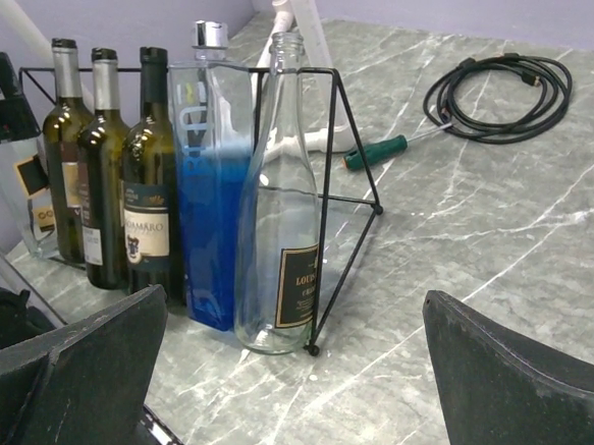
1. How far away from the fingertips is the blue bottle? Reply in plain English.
Roughly 33.3 centimetres.
